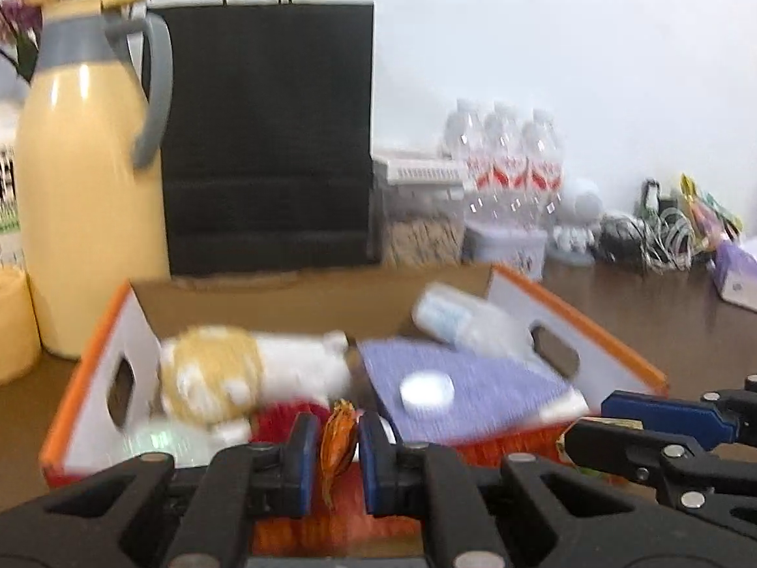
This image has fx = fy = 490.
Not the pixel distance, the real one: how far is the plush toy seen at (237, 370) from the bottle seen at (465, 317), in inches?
Looks like 7.0in.
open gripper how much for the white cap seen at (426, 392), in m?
I'd put it at 0.031m.
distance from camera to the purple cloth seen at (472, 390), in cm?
That's 26.9cm.
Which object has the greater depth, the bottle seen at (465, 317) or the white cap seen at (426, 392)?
It's the bottle.
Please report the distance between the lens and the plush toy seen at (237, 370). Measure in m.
Depth: 0.261m.
